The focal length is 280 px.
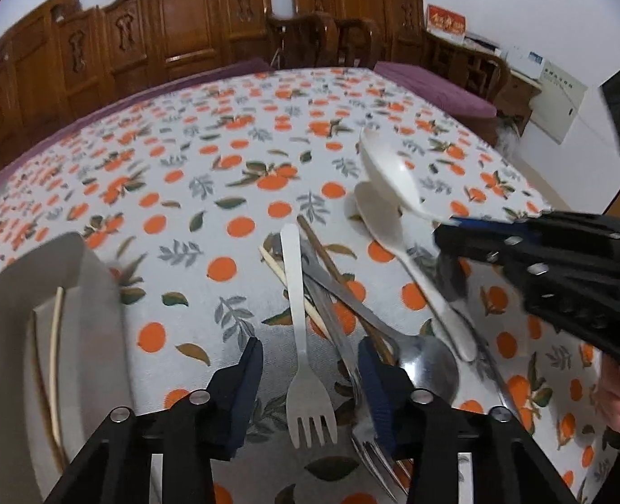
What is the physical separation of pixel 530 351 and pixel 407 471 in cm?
13.2

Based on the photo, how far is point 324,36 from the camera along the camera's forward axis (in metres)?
0.53

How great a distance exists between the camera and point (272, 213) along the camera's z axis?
0.22 m

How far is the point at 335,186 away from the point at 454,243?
13.5 cm

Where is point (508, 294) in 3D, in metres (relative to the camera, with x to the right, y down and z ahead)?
(0.163, 0.031, 0.183)

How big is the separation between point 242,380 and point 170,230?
0.541 feet

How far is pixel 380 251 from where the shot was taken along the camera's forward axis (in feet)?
0.66

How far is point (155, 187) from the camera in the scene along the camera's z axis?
24.3 cm

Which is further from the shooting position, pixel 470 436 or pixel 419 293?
pixel 419 293

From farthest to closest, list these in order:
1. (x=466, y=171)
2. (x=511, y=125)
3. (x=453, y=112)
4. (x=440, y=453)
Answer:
(x=511, y=125) > (x=453, y=112) > (x=466, y=171) > (x=440, y=453)

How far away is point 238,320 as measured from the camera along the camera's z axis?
0.16 meters

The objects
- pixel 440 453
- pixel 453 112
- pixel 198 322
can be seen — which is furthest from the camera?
pixel 453 112

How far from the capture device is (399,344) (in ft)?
0.51

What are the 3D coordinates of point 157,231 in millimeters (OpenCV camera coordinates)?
(-126, -19, 206)

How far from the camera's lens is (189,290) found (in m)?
0.17

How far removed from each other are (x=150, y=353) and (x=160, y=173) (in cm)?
19.5

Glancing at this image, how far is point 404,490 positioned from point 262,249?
0.18m

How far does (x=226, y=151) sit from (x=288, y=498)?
0.31 metres

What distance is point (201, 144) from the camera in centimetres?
29.2

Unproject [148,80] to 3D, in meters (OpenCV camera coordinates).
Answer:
(-0.635, -0.699, 0.805)

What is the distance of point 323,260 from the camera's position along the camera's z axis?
194 millimetres

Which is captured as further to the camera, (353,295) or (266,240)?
(266,240)

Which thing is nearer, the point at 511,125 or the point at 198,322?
the point at 198,322
